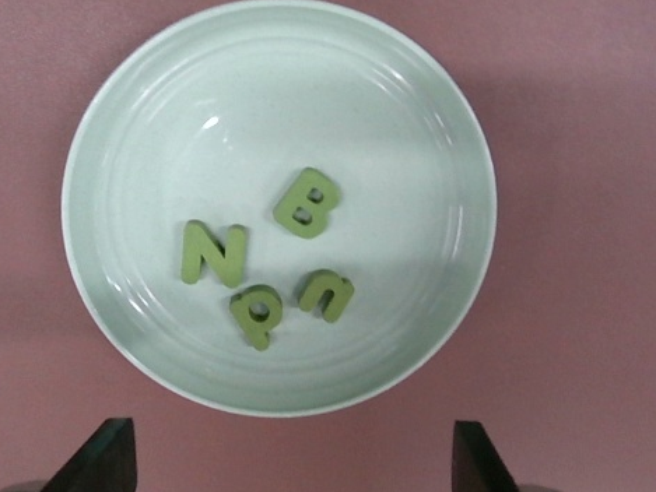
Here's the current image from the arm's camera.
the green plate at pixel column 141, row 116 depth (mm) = 245
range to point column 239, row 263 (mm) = 268
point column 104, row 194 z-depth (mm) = 252
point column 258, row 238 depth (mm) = 275
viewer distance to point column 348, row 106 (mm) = 259
